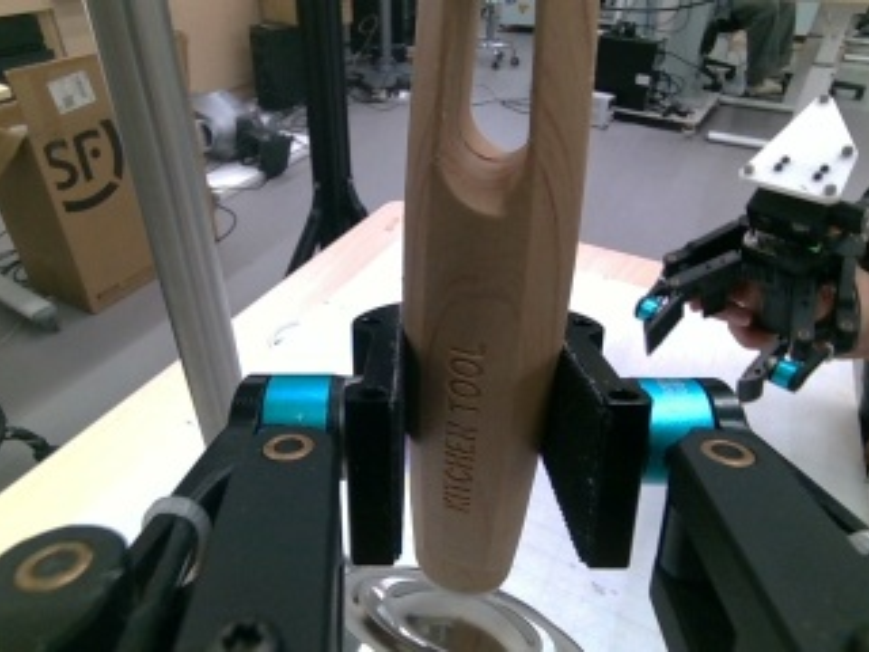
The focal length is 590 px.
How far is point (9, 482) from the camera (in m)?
1.210
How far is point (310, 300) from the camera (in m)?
0.651
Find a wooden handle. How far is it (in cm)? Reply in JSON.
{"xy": [492, 199], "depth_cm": 7.8}
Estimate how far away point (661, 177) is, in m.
2.515
